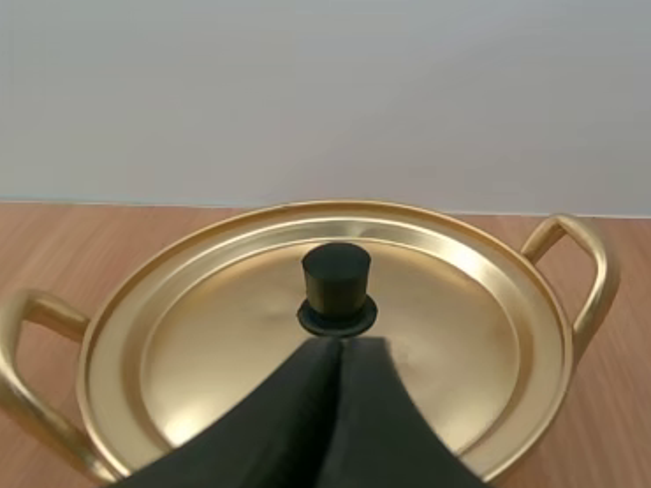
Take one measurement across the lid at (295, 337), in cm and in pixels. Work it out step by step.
Physical size ≈ 16.5 cm
Endpoints: (89, 335), (571, 342)
Size in the image = √((571 - 89)² + (342 - 335)²) = 482 px
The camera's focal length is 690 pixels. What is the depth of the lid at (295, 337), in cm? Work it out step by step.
Depth = focal length · physical size / size in the image = 690 · 16.5 / 482 = 23.6 cm
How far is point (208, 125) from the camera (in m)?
0.422
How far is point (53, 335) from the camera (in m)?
0.334
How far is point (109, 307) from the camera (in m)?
0.247
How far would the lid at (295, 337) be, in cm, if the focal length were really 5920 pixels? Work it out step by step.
Depth = focal length · physical size / size in the image = 5920 · 16.5 / 482 = 202.7 cm
